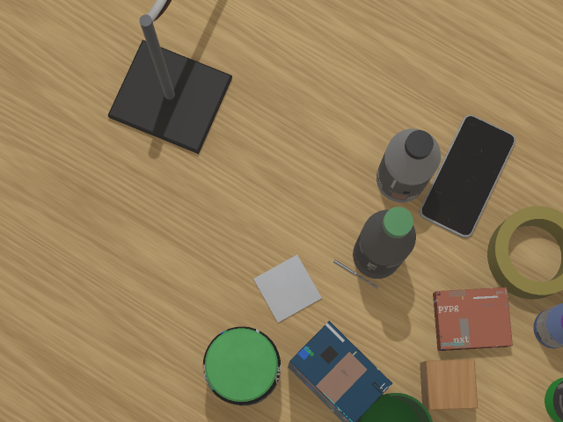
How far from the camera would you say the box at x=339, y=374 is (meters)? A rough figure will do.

1.1 m

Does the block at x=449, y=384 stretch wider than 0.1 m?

no

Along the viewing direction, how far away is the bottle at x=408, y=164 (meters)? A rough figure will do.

1.2 m

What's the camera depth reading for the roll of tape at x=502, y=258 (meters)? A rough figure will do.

1.3 m

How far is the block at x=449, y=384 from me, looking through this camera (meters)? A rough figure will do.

1.2 m

